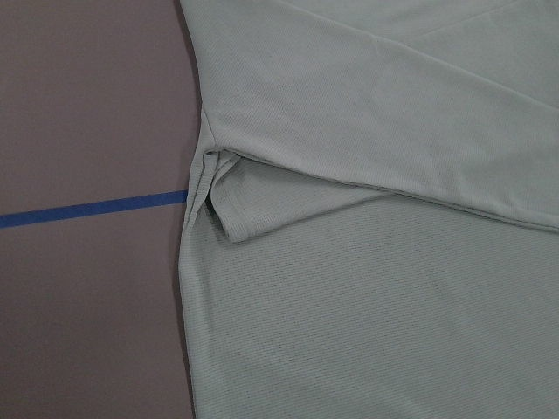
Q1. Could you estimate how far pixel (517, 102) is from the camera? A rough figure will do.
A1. Roughly 0.40 m from the viewpoint.

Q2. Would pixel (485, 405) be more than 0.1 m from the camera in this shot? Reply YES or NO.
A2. YES

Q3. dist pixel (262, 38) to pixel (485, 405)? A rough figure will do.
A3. roughly 0.36 m

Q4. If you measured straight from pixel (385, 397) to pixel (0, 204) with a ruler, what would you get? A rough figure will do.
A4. Looks like 0.31 m.

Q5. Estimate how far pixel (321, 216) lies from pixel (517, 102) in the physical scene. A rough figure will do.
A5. It's about 0.24 m.

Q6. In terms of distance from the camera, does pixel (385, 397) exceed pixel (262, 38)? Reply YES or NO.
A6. NO

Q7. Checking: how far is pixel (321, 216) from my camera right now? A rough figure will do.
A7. Close to 0.33 m.

